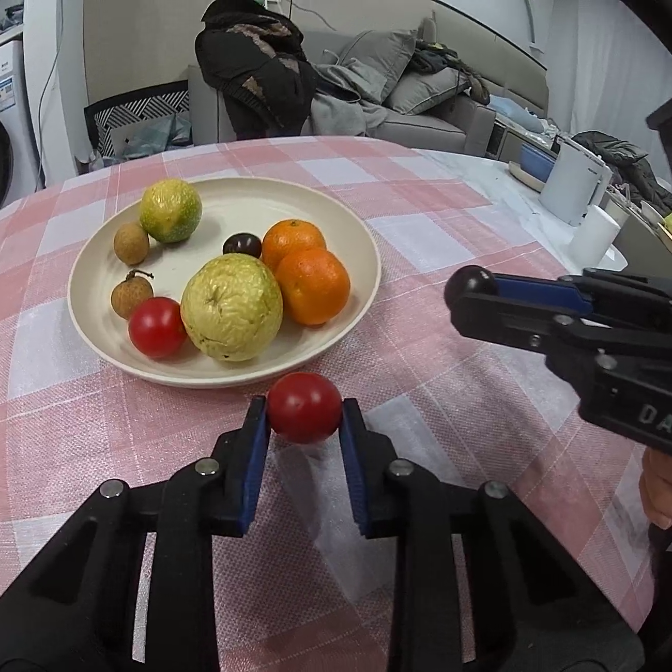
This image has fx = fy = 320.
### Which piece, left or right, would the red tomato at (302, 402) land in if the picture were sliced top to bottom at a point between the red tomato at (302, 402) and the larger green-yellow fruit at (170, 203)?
right

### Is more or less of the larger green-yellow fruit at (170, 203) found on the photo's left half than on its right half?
more

